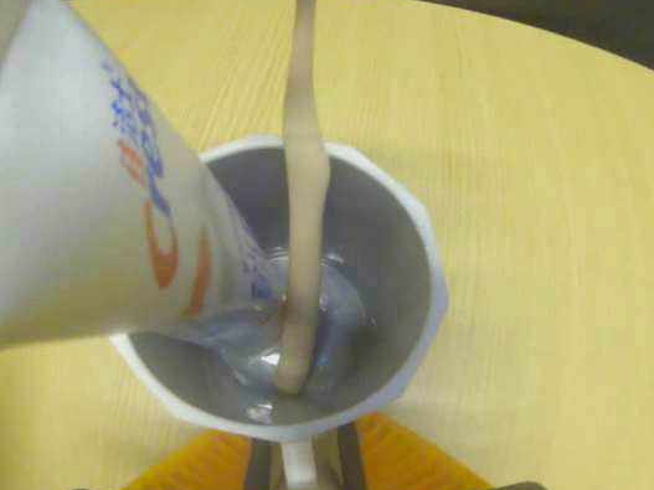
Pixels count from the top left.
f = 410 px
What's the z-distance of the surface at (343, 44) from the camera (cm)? I'd estimate 25.1cm.
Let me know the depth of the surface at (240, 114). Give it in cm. It's 22.7cm away.
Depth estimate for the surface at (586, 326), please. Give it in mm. About 185mm.
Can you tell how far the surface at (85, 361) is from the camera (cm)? Roughly 17.2cm from the viewpoint.
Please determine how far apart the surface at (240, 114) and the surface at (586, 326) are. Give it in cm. 24.8cm
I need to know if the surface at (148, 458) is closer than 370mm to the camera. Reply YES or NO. YES
